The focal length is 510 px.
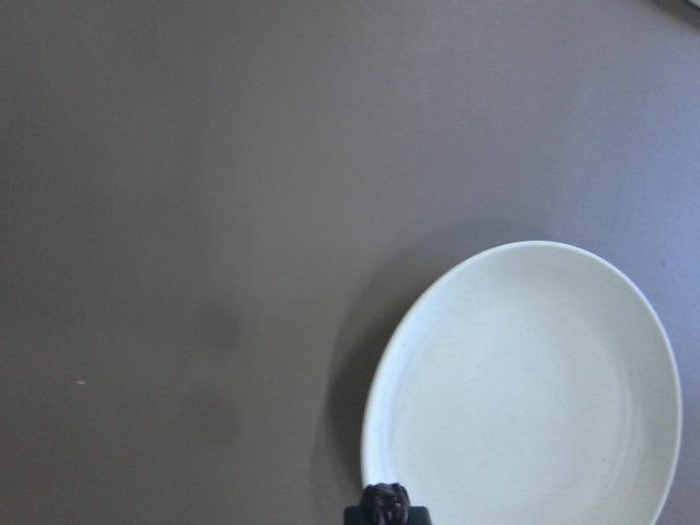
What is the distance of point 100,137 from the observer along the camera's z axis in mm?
232

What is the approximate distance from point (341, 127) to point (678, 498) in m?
0.31

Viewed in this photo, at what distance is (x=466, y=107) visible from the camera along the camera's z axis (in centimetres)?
29.0

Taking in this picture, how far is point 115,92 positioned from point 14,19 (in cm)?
5.1

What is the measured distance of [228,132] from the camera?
249 mm

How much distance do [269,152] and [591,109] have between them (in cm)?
20.5

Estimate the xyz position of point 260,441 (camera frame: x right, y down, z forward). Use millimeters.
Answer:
(-43, 85, 246)

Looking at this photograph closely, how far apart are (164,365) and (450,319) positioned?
0.14 meters

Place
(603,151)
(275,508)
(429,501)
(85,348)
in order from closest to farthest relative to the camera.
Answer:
(85,348) → (275,508) → (429,501) → (603,151)

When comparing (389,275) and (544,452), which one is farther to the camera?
(544,452)

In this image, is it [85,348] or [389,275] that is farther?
[389,275]

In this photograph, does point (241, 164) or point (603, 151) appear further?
point (603, 151)

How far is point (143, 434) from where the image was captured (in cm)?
23.1

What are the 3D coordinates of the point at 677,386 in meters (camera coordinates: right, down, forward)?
(0.201, 0.074, 0.311)

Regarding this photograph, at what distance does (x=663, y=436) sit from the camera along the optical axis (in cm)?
31.0

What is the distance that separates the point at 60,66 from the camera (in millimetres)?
229

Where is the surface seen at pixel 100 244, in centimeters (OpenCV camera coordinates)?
(-11.3, -0.9, 22.9)

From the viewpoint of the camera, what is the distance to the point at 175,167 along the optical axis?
0.788ft

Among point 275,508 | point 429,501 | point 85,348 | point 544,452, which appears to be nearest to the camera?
point 85,348

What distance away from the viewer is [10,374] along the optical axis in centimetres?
21.7

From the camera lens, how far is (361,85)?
0.890 ft

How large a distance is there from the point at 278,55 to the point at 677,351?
0.31m

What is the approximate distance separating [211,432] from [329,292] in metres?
0.09
